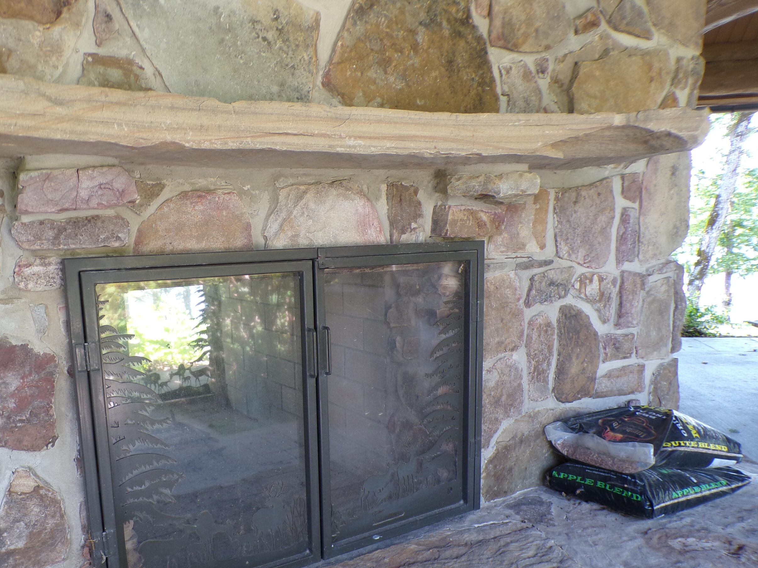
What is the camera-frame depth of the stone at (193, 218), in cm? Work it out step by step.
Edge pixels: (135, 235), (251, 228)
Real size parallel to the image plane: about 27.0 cm
Size in pixels = sqrt((251 - 135)^2 + (235 - 228)^2) = 116 px
Focal length: about 660 px
Depth = focal length * real size / size in pixels = 660 * 27.0 / 116 = 153.6 cm
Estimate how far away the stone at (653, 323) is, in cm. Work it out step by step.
Edge pixels: (658, 279), (653, 359)
Real size parallel to the image plane: about 29.8 cm
Size in pixels = sqrt((658 - 653)^2 + (359 - 279)^2) = 80 px
Depth = focal length * real size / size in pixels = 660 * 29.8 / 80 = 245.8 cm
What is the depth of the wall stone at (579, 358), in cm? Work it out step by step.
Edge pixels: (575, 306), (570, 402)
Real size parallel to the image plane: about 29.7 cm
Size in pixels = sqrt((575 - 570)^2 + (402 - 306)^2) = 96 px
Depth = focal length * real size / size in pixels = 660 * 29.7 / 96 = 204.2 cm
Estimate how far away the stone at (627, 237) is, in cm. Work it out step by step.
Edge pixels: (623, 208), (620, 267)
Real size parallel to the image plane: about 18.6 cm
Size in pixels = sqrt((623 - 620)^2 + (267 - 208)^2) = 59 px
Depth = focal length * real size / size in pixels = 660 * 18.6 / 59 = 208.1 cm
